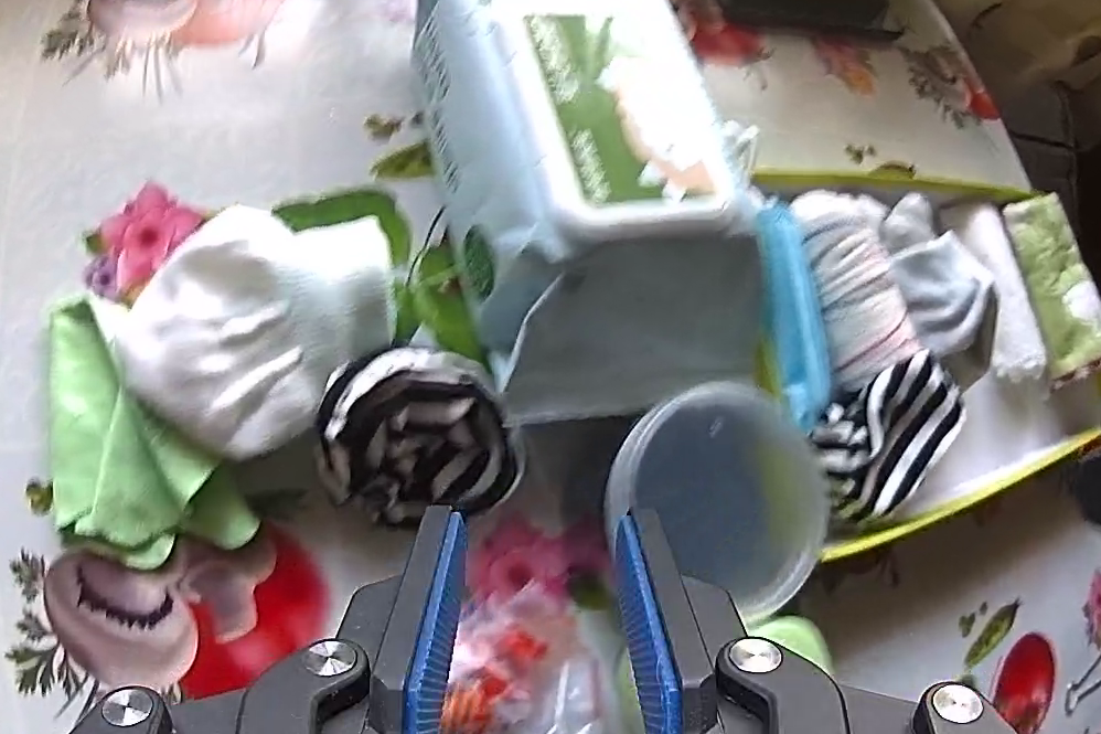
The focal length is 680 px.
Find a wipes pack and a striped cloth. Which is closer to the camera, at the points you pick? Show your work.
Wipes pack: at (596, 200), depth ≈ 19.2 cm
Striped cloth: at (884, 434), depth ≈ 23.6 cm
Depths: 19.2 < 23.6
Closer to the camera: wipes pack
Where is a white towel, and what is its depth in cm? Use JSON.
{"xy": [1019, 354], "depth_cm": 29.5}
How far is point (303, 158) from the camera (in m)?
0.24
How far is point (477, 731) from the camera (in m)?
0.18
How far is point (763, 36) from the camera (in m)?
0.34
